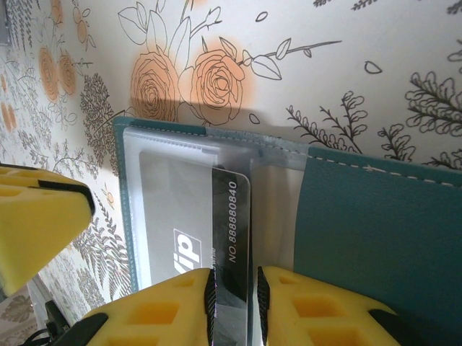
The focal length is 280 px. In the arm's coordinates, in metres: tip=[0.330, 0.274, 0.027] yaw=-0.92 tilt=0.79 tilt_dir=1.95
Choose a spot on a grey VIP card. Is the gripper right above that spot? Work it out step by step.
Grey VIP card: pixel (229, 209)
Spot straight below the gripper: (236, 280)
Offset right in the picture ≈ -0.001 m
Offset up in the picture ≈ 0.026 m
Picture right, in the arm's axes = (cos(yaw), sin(yaw)) = (cos(-0.92), sin(-0.92)) = (0.606, -0.796)
Picture up, in the arm's axes = (-sin(yaw), cos(yaw)) = (0.796, 0.606)
Move = offset right * picture right + offset up * picture up = -0.001 * (0.606, -0.796) + 0.026 * (0.796, 0.606) = (0.020, 0.017) m
Goal = tip + move = (0.330, 0.274) + (0.020, 0.017) = (0.350, 0.291) m
Length of the move = sqrt(0.020^2 + 0.017^2) = 0.026 m
Lined up (within 0.02 m)? 0.026 >= 0.02, so no
